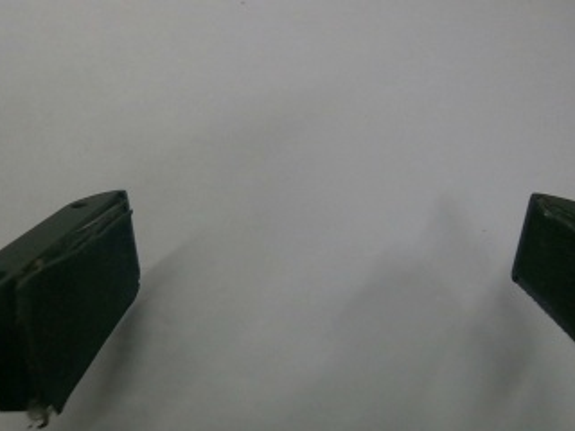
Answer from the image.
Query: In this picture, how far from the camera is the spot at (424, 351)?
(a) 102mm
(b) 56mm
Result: a
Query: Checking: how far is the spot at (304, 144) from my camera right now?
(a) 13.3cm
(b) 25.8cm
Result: a
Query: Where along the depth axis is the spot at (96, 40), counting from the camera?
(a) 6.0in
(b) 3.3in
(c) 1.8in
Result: a
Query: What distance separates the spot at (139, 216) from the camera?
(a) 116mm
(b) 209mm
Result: a
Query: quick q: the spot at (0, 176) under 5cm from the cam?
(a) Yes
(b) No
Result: b
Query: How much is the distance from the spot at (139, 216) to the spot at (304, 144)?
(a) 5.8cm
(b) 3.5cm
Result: a
